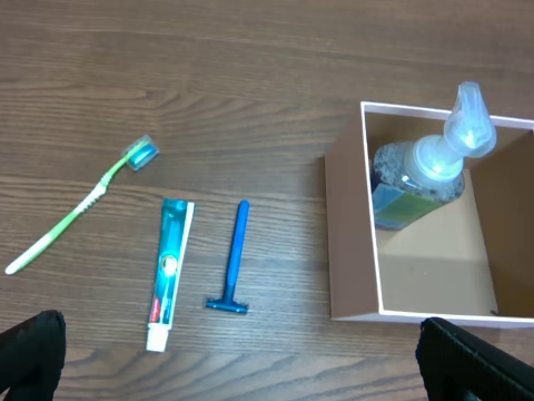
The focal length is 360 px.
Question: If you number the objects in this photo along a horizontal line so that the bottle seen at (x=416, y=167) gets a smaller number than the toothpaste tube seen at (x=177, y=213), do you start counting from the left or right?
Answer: Right

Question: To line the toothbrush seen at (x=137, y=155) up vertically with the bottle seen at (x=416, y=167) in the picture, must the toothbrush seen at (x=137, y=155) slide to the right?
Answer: Yes

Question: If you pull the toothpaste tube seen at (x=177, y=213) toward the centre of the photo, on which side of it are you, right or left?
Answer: Right

